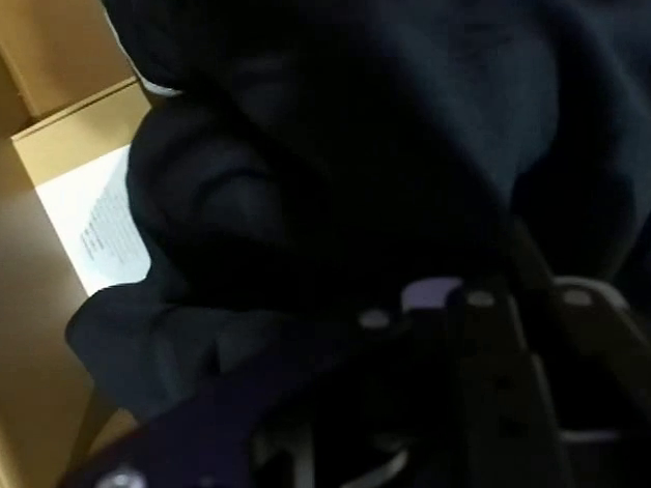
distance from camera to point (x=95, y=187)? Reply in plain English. The camera sees point (x=95, y=187) at a depth of 72.7 centimeters.
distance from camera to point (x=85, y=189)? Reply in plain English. The camera sees point (x=85, y=189) at a depth of 72.8 centimeters.
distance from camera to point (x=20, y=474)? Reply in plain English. The camera sees point (x=20, y=474) at a depth of 54.2 centimeters.
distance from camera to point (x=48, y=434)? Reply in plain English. The camera sees point (x=48, y=434) at a depth of 59.4 centimeters.
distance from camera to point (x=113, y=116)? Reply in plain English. The camera sees point (x=113, y=116) at a depth of 71.7 centimeters.
